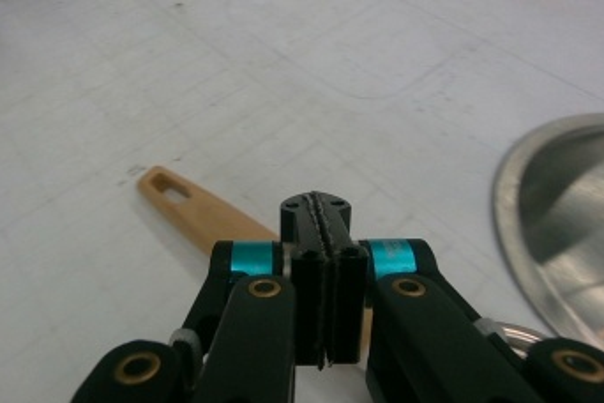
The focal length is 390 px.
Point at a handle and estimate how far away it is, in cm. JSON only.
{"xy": [196, 212], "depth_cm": 17.1}
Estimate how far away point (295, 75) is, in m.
0.222
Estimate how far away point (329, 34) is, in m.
0.243
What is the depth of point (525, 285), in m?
0.148
